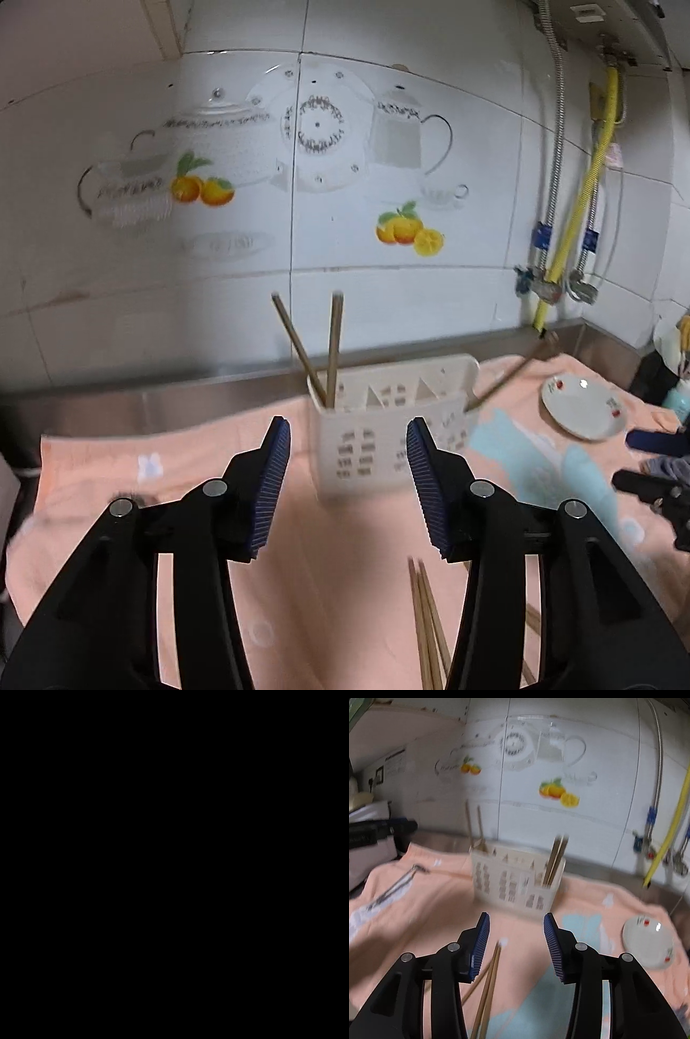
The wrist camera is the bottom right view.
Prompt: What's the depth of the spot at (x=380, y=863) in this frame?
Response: 44.4cm

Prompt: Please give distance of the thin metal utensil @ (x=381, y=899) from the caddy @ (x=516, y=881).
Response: 39.9cm

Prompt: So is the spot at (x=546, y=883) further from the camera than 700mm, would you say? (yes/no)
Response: no

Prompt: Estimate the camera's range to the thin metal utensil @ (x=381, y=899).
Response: 33.2cm

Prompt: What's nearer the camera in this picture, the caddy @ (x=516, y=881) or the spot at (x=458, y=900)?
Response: the caddy @ (x=516, y=881)

